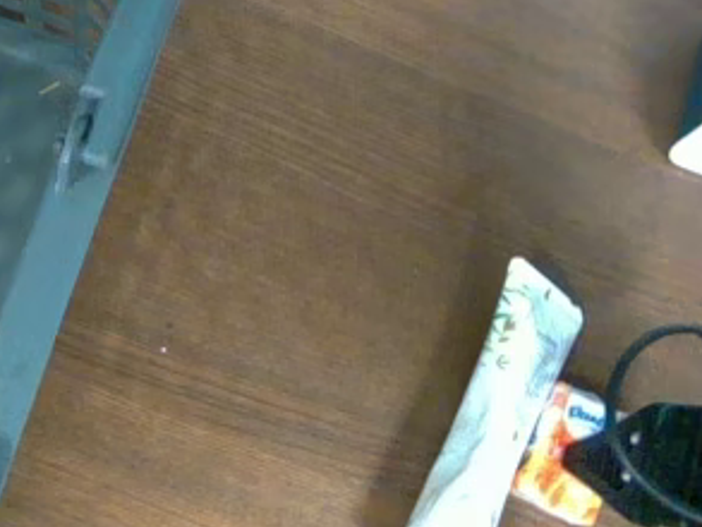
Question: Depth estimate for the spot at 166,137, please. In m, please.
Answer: About 0.505 m from the camera.

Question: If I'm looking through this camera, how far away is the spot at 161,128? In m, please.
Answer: Its depth is about 0.506 m.

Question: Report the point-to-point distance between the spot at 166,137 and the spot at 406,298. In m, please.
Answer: I'd say 0.190 m.

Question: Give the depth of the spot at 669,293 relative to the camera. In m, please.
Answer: It's roughly 0.580 m from the lens.

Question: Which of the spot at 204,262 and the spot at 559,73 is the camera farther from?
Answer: The more distant is the spot at 559,73.

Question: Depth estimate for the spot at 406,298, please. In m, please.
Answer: I'd say 0.528 m.

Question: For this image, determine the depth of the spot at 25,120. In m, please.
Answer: Roughly 0.472 m from the viewpoint.

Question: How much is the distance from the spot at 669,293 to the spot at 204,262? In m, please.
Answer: I get 0.322 m.

